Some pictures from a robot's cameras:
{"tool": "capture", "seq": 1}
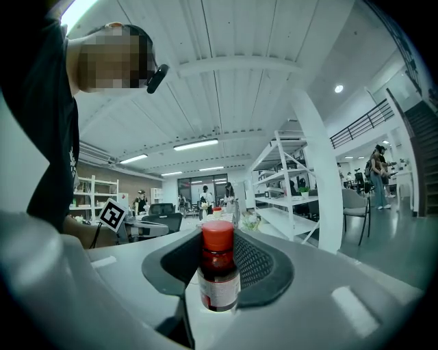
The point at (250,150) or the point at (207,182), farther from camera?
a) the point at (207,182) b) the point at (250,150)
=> a
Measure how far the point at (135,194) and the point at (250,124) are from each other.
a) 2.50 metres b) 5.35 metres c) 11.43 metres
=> b
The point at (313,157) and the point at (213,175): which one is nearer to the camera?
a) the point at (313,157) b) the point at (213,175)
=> a
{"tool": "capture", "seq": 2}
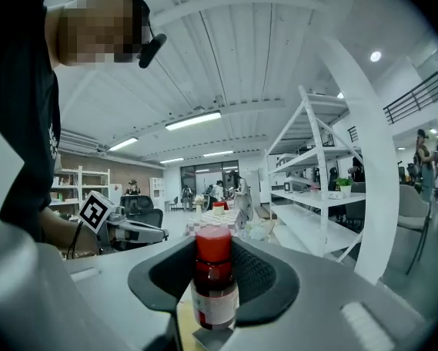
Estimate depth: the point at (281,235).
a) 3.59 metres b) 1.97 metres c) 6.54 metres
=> b
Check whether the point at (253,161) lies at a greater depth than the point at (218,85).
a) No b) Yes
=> b
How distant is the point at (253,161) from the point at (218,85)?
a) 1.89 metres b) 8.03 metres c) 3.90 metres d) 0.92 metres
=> c
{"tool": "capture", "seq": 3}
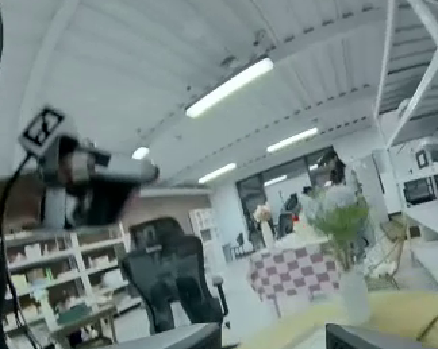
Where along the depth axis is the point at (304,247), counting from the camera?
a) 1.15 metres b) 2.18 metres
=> a
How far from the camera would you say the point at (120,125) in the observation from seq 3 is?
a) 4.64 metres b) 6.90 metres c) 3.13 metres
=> c
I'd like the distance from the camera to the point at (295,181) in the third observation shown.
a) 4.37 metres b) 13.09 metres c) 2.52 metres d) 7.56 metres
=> a
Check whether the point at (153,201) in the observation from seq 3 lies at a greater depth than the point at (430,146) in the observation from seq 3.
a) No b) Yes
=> b
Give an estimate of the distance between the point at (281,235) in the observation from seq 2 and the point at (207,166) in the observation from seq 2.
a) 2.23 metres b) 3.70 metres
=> b
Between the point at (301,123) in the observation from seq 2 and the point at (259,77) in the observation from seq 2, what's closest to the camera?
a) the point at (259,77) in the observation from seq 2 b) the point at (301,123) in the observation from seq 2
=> b
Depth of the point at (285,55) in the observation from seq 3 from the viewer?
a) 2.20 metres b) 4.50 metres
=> a
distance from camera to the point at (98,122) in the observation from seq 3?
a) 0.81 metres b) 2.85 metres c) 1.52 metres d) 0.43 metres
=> b
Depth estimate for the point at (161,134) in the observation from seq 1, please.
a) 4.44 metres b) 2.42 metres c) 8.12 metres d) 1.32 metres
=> b
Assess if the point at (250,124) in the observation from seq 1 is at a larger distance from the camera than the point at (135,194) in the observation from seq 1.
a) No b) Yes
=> a
